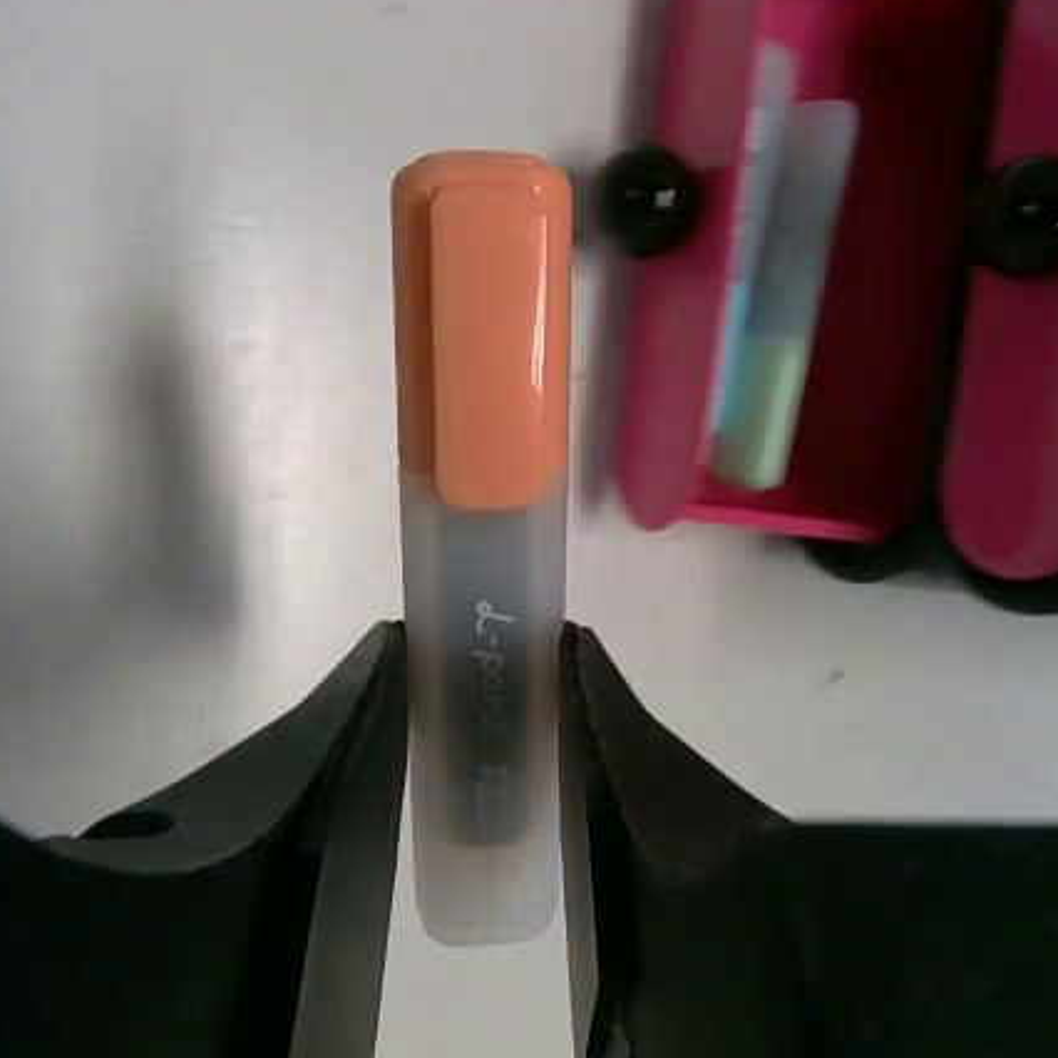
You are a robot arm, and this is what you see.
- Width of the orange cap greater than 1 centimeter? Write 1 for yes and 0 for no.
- 1
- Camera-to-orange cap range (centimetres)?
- 11.6 centimeters
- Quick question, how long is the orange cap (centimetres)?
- 4.4 centimeters
